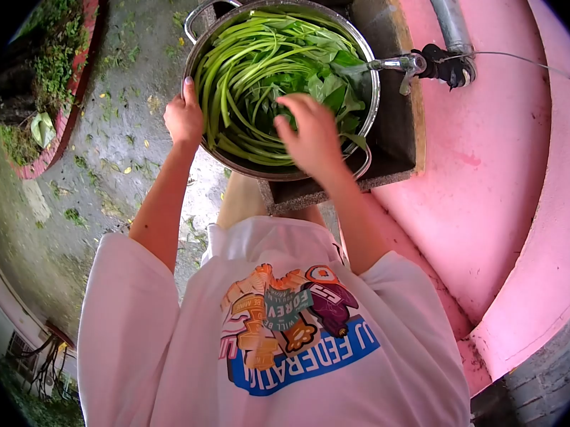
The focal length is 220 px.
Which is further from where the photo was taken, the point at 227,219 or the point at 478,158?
the point at 227,219

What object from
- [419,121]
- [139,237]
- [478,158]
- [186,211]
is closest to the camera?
[139,237]

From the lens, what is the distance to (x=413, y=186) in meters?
0.608

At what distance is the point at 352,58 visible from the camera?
315 mm

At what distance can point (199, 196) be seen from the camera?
1.336m

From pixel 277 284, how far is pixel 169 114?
1.040 ft

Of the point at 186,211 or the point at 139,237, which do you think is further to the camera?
the point at 186,211

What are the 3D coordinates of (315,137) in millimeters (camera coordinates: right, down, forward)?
(41, -103, 283)

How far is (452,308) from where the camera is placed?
1.424ft

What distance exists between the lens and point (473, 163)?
1.045ft

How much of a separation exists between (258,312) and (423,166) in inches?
22.11

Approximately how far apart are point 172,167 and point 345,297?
28.3 centimetres

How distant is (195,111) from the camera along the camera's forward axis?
0.305 meters

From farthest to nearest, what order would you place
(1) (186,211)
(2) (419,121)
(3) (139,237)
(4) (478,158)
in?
(1) (186,211), (2) (419,121), (4) (478,158), (3) (139,237)

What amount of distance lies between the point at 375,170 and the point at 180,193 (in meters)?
0.486

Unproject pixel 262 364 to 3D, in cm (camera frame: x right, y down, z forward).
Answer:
(-2.3, 14.3, 17.2)

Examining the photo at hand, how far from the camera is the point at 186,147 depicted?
0.972ft

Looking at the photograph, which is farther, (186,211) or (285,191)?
(186,211)

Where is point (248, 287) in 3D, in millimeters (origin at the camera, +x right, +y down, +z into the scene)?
(-40, 80, 228)

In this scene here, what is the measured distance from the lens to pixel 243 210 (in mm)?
604

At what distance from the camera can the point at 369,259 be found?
308 millimetres

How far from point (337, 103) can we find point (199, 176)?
3.719 ft

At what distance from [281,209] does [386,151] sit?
1.322 feet
